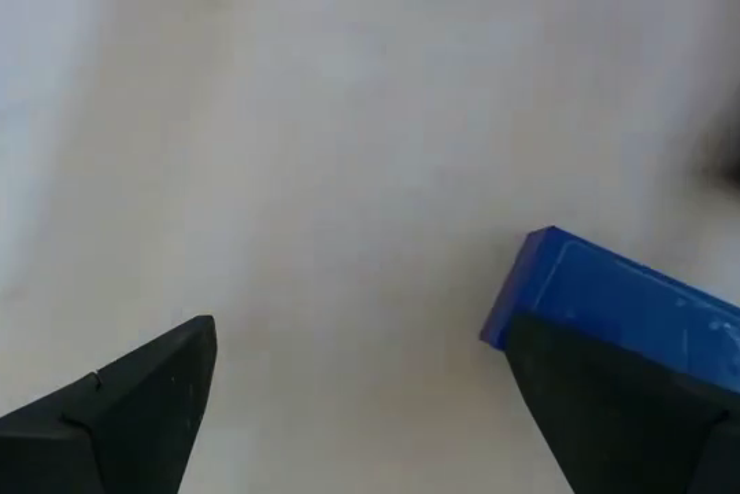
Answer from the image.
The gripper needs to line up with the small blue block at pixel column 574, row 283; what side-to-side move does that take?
5.0 cm to the right
